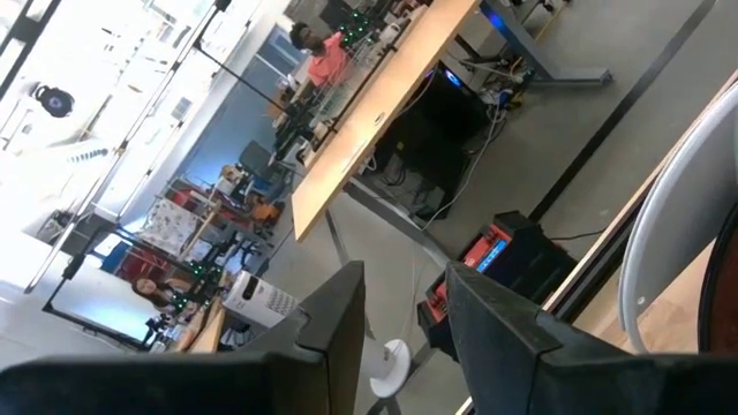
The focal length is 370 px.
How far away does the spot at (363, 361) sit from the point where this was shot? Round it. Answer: About 1.8 meters from the camera.
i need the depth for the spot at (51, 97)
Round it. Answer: Estimated at 3.8 meters.
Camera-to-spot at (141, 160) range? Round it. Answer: Looks like 4.3 meters.
